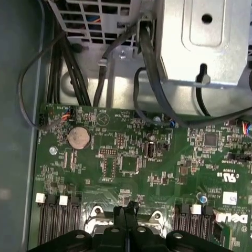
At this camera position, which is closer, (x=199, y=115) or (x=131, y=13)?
(x=131, y=13)

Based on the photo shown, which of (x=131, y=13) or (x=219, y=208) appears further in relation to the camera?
(x=219, y=208)

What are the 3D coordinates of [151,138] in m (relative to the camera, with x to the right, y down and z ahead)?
(0.023, 0.011, 0.186)

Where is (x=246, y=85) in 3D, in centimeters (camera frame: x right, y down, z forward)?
(12.2, -4.1, 21.8)

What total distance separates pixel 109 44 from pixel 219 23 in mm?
111

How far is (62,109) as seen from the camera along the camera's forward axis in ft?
0.636

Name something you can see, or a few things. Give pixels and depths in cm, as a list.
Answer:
- green motherboard (154,174): 19.7 cm

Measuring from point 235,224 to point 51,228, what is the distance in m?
0.172

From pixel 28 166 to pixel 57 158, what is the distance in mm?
26

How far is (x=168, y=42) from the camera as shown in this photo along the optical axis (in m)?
0.117

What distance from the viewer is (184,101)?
21.5cm

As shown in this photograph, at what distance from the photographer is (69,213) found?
187 millimetres

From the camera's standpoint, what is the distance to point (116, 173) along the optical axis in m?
0.195

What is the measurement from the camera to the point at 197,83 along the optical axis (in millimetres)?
121

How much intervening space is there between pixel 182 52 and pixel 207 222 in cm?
15.5

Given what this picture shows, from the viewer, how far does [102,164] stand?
19.4 cm

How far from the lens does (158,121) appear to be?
0.646 ft

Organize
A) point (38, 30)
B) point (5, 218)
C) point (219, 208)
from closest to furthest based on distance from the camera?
1. point (5, 218)
2. point (38, 30)
3. point (219, 208)
